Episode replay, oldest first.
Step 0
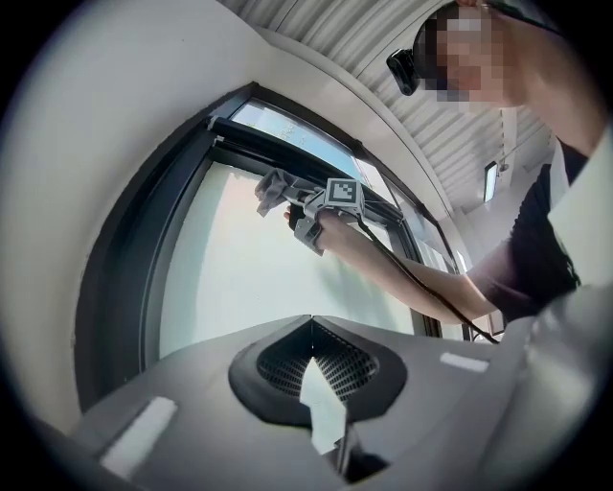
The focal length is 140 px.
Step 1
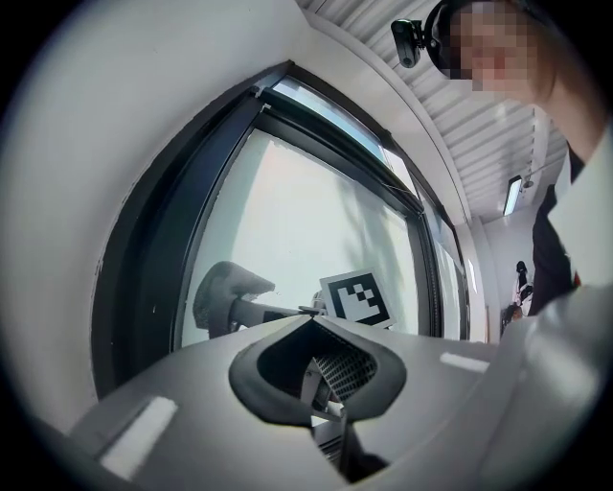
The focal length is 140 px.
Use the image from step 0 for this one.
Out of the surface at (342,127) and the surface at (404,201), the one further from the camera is the surface at (404,201).
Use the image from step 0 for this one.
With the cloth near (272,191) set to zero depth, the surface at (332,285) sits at 6.4 cm.
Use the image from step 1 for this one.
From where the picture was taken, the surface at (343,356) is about 7.1 cm away.
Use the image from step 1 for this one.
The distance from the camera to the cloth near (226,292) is 14.9 cm.
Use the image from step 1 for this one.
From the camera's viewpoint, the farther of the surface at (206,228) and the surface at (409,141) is the surface at (409,141).
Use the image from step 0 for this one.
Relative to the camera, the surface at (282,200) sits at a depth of 33.4 cm.
